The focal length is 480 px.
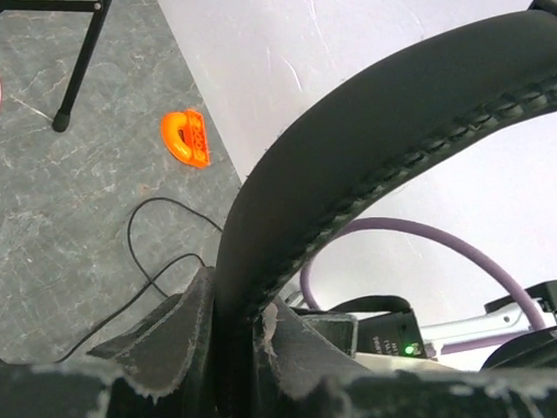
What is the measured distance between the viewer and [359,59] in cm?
79.0

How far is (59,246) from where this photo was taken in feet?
1.649

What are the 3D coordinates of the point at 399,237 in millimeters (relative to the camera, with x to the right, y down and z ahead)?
(202, 49, 820)

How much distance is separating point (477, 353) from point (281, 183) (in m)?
0.393

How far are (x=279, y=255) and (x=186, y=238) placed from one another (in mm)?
619

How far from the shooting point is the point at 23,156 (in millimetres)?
504

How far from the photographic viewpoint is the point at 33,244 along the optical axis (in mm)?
477

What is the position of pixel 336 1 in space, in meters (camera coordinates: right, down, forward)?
(0.091, -0.337, 0.785)

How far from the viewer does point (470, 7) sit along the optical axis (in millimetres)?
715

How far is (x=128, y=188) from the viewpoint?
62.6 centimetres

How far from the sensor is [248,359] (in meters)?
0.096

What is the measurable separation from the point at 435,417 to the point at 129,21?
2.769 ft

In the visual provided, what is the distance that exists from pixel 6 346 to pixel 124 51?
488 mm

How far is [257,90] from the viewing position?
866mm

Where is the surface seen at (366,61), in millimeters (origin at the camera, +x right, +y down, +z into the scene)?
(141, -238, 785)

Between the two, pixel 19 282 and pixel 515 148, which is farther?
pixel 515 148

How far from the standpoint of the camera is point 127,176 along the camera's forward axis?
633 millimetres

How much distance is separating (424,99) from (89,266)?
1.682ft

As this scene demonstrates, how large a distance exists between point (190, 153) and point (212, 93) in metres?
0.197

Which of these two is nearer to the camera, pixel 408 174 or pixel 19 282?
pixel 408 174

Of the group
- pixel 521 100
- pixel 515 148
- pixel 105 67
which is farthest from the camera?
pixel 515 148

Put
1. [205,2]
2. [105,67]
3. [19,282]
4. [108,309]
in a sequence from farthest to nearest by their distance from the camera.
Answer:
[205,2], [105,67], [108,309], [19,282]
